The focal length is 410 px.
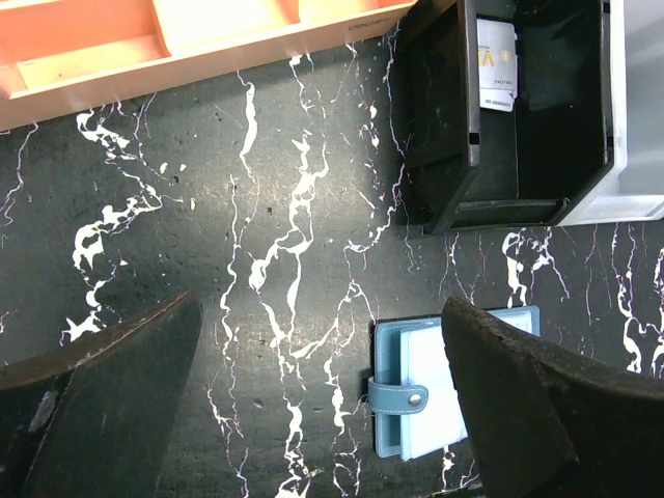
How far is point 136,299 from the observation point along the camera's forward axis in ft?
0.841

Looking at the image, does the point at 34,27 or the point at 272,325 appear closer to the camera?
the point at 34,27

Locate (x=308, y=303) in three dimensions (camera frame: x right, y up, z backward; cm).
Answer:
(-1.1, -3.7, -29.2)

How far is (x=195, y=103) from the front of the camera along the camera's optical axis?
26.4 centimetres

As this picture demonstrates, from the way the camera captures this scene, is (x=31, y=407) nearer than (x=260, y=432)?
Yes

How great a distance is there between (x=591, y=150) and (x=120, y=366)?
316 mm

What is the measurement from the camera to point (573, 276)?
0.370 meters

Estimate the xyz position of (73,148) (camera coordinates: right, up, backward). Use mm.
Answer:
(-152, 62, -243)

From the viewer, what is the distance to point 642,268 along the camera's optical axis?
1.305 ft

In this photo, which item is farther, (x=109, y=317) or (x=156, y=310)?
(x=109, y=317)

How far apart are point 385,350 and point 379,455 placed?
3.38 inches

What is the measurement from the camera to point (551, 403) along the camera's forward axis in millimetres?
77

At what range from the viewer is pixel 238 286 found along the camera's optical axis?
10.87 inches

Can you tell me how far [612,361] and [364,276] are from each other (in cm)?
27.7

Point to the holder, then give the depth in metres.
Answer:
[400, 399], 0.286 metres

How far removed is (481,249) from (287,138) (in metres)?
0.182

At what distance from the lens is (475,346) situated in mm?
115

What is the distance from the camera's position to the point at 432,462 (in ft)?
1.078
